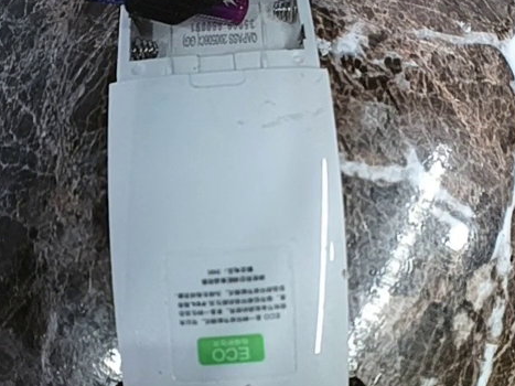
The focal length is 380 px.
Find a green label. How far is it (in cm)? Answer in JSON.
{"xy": [246, 347], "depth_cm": 7.9}
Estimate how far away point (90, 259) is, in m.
0.100
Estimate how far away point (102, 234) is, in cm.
10.0
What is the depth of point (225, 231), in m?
0.082
